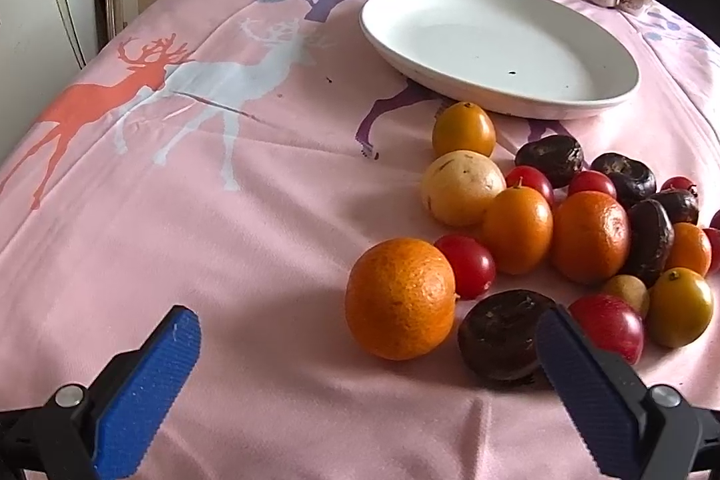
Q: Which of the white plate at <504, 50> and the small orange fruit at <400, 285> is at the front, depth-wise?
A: small orange fruit
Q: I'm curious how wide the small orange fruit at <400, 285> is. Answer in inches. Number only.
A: 1.6
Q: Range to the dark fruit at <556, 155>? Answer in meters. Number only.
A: 0.218
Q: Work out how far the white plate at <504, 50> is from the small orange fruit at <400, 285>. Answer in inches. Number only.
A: 11.7
